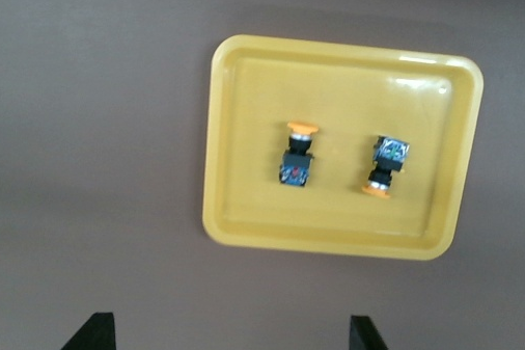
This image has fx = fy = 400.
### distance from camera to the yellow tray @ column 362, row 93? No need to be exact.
52cm

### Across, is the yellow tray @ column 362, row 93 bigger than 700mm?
No

